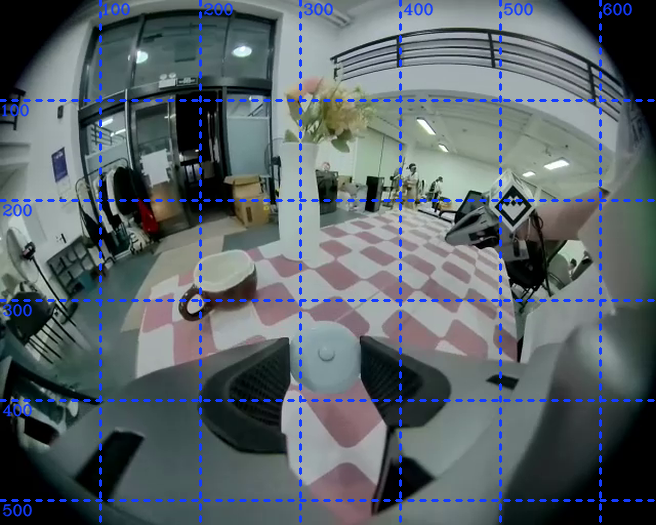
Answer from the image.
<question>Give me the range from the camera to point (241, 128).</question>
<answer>around 78.0 inches</answer>
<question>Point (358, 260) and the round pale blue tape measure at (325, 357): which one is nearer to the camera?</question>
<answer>the round pale blue tape measure at (325, 357)</answer>
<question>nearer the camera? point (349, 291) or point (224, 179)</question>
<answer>point (349, 291)</answer>
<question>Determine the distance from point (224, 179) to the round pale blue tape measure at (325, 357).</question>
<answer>around 117.7 inches</answer>
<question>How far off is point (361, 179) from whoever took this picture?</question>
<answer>around 156.6 inches</answer>
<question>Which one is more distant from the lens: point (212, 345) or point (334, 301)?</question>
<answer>point (334, 301)</answer>
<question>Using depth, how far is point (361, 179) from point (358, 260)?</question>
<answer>around 174.4 inches</answer>
